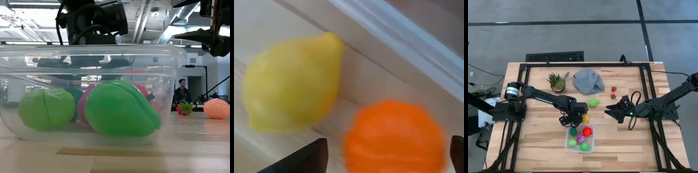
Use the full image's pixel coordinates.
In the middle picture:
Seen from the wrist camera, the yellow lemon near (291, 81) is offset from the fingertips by 1.7 in to the left.
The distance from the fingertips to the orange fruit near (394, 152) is 0.7 in.
